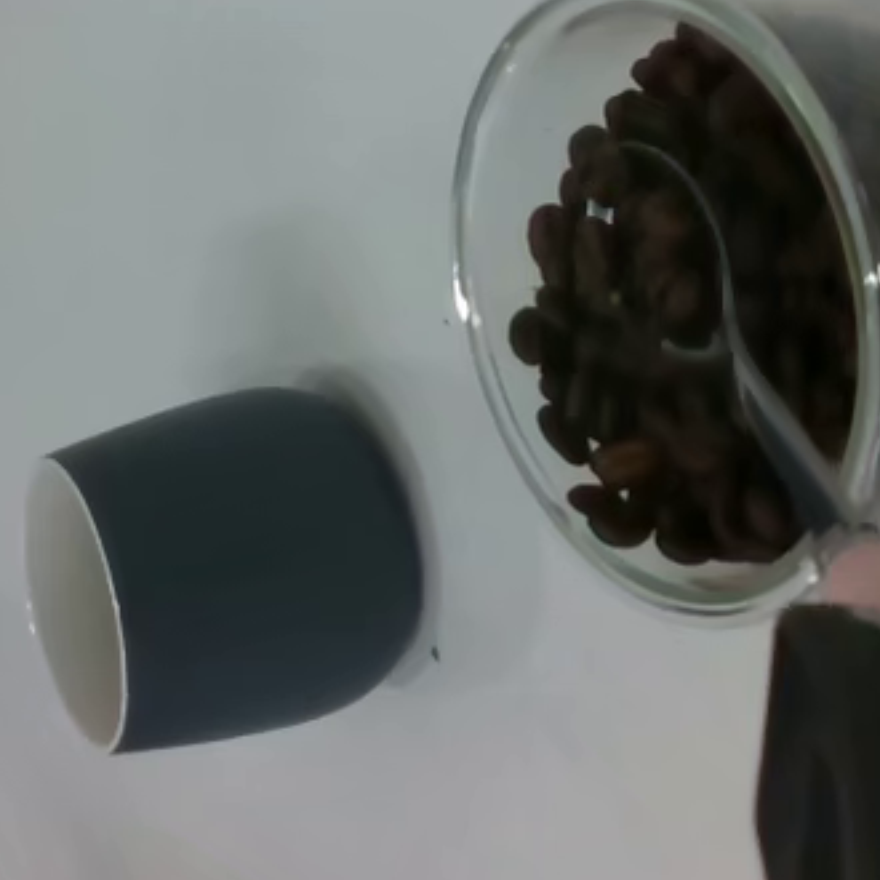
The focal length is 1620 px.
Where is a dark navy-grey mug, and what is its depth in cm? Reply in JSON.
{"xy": [222, 553], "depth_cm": 40.6}
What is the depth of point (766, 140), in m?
0.21
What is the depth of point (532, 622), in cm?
39.9
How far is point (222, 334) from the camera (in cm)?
53.1
